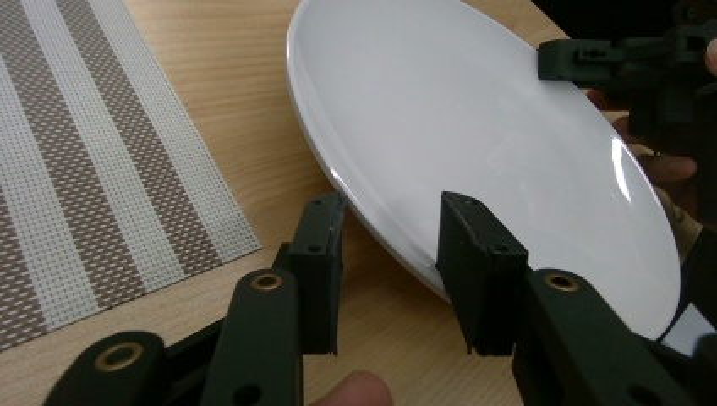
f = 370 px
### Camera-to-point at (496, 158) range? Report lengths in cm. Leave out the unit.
19.7

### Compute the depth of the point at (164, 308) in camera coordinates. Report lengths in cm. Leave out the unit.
10.4

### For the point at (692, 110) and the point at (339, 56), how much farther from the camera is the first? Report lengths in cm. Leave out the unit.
5.2

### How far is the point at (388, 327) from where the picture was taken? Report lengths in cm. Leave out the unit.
13.1

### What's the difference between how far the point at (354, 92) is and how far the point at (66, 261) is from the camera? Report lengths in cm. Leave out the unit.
6.5

